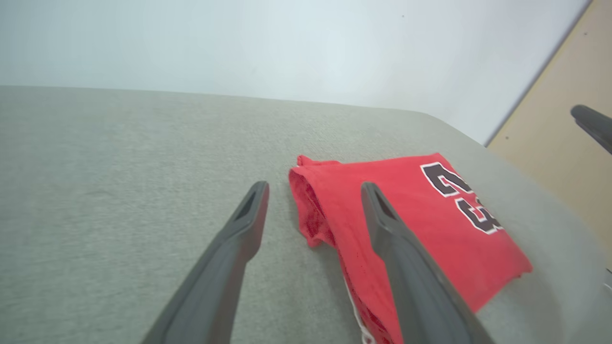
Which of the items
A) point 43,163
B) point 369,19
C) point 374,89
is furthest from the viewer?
point 374,89

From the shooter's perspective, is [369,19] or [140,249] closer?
[140,249]

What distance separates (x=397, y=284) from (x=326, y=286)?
105mm

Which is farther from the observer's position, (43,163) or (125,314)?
(43,163)

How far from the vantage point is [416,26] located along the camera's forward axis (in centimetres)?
65.3

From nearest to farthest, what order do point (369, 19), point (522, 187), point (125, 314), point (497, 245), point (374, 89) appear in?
point (125, 314)
point (497, 245)
point (522, 187)
point (369, 19)
point (374, 89)

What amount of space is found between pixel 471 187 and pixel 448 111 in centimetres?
75.5

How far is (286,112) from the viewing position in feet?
1.229

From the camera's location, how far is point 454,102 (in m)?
0.927

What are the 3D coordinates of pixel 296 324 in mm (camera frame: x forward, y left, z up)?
(141, 4, -97)

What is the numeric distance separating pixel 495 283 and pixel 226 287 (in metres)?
0.227

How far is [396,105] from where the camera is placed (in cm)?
80.8

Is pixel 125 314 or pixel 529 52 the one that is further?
pixel 529 52

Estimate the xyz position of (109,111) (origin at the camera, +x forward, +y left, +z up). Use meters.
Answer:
(0.262, 0.225, 0.064)

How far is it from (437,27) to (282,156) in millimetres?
727

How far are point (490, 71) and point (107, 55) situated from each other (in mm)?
1236

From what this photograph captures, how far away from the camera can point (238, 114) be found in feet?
1.068

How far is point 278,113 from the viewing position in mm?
363

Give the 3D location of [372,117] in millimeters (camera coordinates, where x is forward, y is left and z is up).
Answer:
(470, -139, 98)

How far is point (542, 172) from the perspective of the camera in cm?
104.4

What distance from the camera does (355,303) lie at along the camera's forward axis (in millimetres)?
151

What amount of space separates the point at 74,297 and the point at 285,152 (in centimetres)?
20.4

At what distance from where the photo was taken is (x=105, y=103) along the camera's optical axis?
0.908 feet
